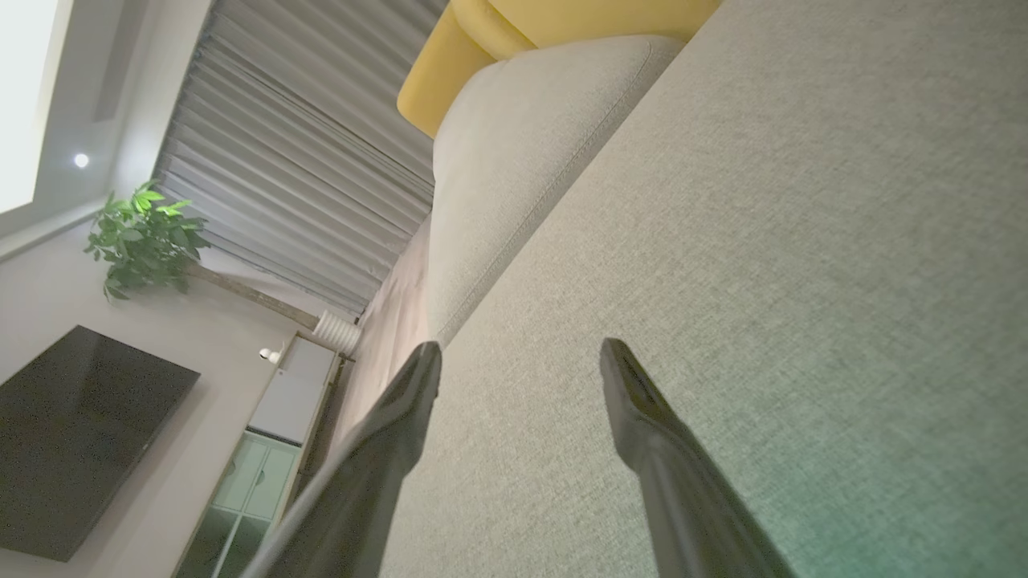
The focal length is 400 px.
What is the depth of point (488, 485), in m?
0.23
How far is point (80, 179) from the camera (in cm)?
282.9
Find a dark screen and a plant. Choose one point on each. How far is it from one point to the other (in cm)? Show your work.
Dark screen: at (73, 434), depth ≈ 185.1 cm
Plant: at (145, 242), depth ≈ 263.1 cm
Gap in the image plane ≈ 116.1 cm
Depth gap = 263.1 - 185.1 = 78.0 cm
Distance = √(gap in the image plane² + depth gap²) = √(116.1² + 78.0²) = 139.9 cm
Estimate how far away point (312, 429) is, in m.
2.46
